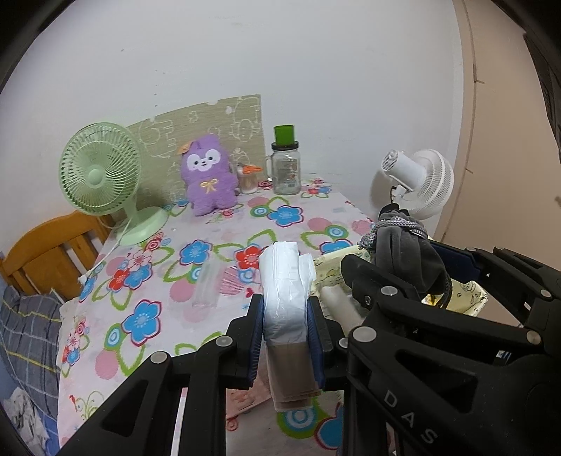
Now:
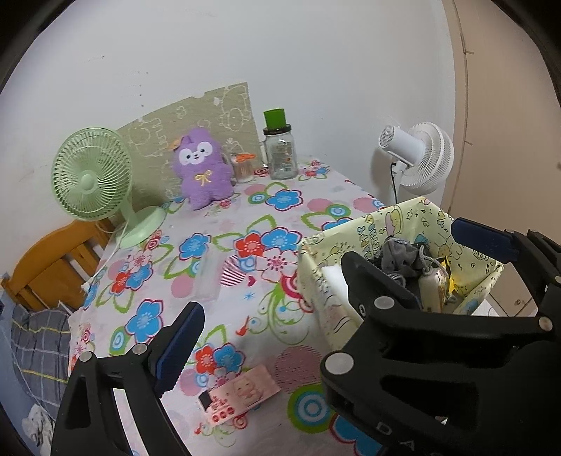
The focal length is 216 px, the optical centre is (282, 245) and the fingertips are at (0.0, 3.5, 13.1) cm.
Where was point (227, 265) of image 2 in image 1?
[227, 274]
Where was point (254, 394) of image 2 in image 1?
[246, 399]
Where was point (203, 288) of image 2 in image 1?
[202, 295]
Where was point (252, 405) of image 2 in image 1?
[244, 409]
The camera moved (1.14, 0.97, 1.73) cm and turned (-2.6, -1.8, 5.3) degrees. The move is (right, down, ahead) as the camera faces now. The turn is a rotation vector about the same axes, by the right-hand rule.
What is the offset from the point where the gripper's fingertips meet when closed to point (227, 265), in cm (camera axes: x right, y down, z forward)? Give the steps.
Same point in image 1: (227, 274)
Lens distortion: too large to triangulate
Estimated depth ≈ 35.2 cm
Right of the camera ≈ -9.2 cm
Down from the camera ≈ 3.3 cm
From the fingertips = (right, down, depth) - fingertips = (-9.2, 3.3, 35.2) - (0.0, 3.5, 13.1) = (-9.2, -0.2, 22.1) cm
If I closed now, would that point be between the fingertips? no
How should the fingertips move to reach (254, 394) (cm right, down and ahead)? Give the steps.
Same point in image 1: (246, 399)
Lens distortion: too large to triangulate
Estimated depth ≈ 18.7 cm
Right of the camera ≈ -3.0 cm
Down from the camera ≈ 15.8 cm
From the fingertips = (right, down, depth) - fingertips = (-3.0, 15.8, 18.7) - (0.0, 3.5, 13.1) = (-3.0, 12.3, 5.6) cm
If I closed now, would that point be between the fingertips? no
